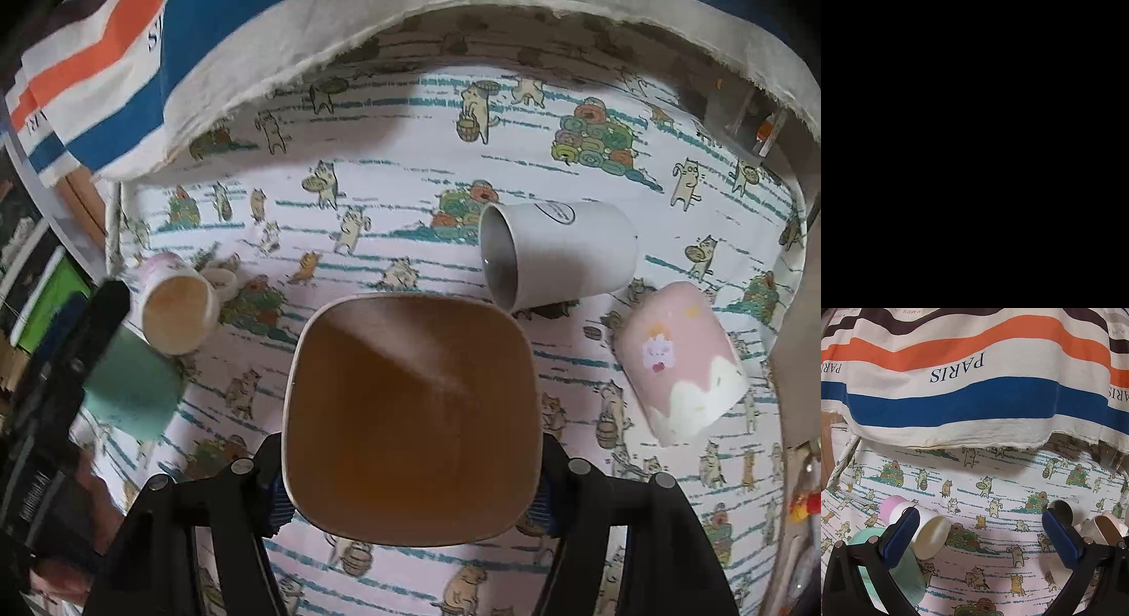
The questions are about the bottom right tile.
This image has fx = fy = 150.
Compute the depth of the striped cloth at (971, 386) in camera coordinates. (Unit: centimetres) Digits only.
21.1
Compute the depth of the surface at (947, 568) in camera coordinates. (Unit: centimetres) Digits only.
17.7
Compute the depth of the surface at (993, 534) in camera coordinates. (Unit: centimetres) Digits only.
26.3
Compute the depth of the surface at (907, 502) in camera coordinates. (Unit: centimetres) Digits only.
21.3
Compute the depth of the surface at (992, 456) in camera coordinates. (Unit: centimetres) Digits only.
32.5
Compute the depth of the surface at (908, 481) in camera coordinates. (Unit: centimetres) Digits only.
34.2
